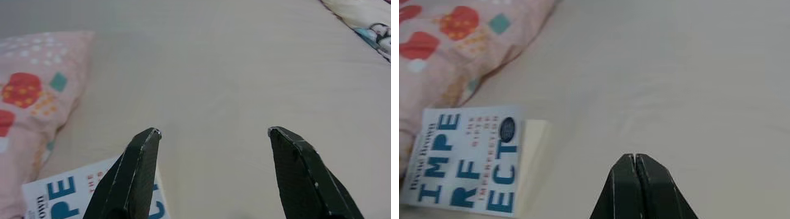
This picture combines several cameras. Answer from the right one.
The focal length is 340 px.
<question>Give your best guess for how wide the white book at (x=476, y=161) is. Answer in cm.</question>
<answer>14.1 centimetres</answer>
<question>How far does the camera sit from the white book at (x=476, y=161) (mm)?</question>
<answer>453 millimetres</answer>
